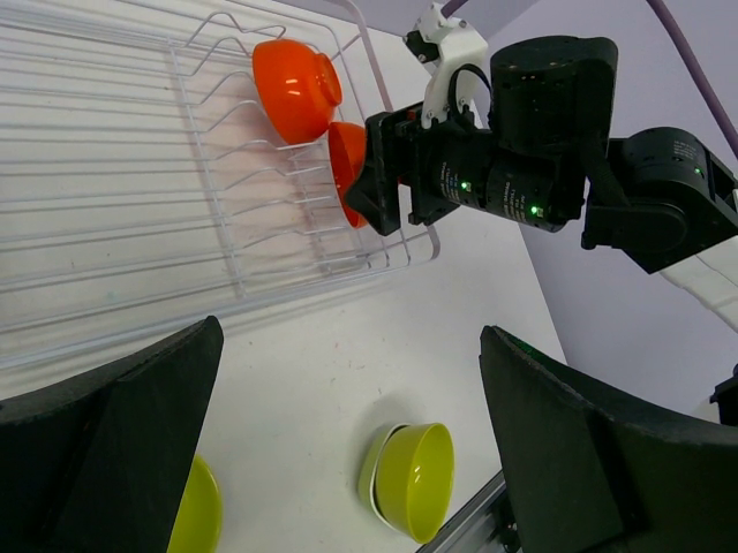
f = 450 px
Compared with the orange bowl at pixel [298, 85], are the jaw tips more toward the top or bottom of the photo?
Bottom
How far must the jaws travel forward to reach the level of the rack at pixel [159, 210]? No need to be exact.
Around 229 mm
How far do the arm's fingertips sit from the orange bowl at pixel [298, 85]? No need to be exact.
Around 353 mm
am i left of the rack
No
